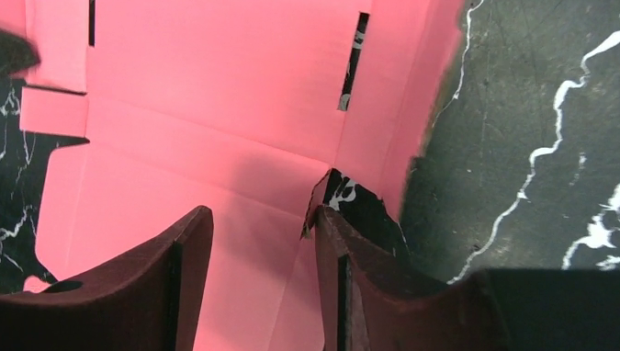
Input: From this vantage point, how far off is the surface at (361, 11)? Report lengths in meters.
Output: The depth is 0.151 meters.
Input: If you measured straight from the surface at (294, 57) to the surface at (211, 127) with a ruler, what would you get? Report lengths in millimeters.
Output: About 49 millimeters apart.
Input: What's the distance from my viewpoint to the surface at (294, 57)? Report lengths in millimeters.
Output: That's 160 millimeters.
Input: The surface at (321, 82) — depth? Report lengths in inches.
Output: Estimated at 6.3 inches.
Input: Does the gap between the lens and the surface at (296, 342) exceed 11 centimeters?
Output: yep
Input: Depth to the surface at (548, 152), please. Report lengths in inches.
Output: About 5.9 inches from the camera.
